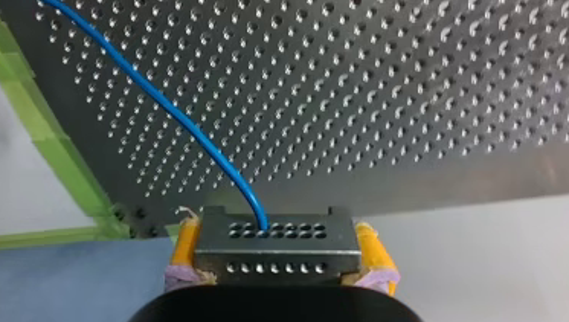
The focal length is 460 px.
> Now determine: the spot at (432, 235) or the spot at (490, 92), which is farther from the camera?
spot at (432, 235)
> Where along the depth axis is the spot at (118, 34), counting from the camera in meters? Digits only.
0.378
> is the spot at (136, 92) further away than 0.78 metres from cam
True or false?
False.
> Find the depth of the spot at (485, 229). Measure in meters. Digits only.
0.469
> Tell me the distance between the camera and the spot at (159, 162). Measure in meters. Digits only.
0.462
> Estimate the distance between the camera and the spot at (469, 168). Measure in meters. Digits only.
0.422
